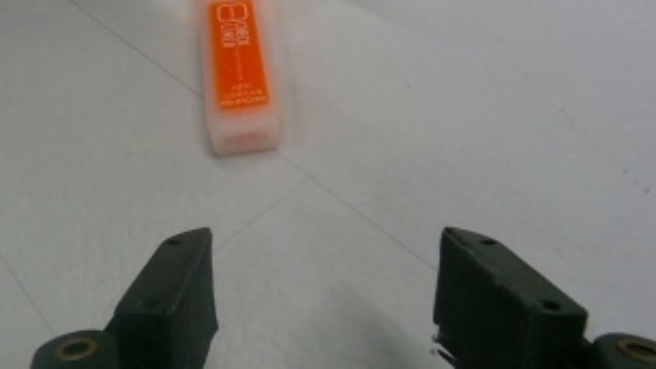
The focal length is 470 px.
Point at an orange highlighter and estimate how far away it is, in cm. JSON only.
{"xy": [243, 112], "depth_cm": 15.9}
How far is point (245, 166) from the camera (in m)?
0.17
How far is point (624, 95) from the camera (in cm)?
17.4
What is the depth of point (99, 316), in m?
0.14
